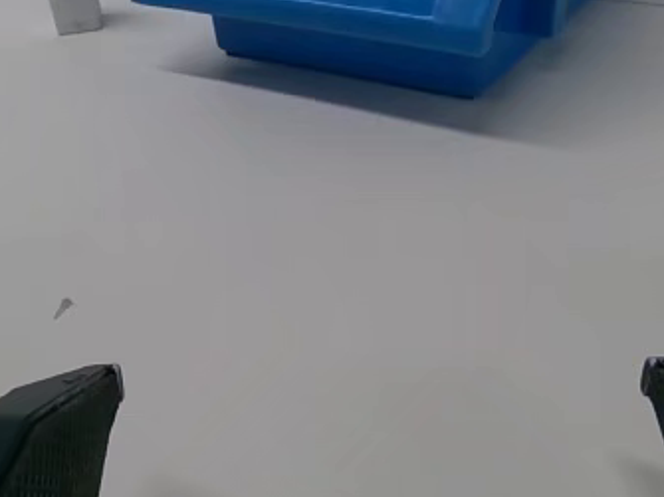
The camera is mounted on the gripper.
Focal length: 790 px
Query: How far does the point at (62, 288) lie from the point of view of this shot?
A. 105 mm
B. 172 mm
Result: B. 172 mm
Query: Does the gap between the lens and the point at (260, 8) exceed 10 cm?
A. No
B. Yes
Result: B. Yes
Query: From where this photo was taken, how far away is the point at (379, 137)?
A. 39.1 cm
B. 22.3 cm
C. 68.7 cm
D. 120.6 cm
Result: B. 22.3 cm
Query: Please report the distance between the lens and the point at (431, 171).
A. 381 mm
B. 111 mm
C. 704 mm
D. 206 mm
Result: D. 206 mm
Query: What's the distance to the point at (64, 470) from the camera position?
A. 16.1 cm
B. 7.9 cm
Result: B. 7.9 cm
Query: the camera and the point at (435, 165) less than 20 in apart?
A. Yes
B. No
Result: A. Yes
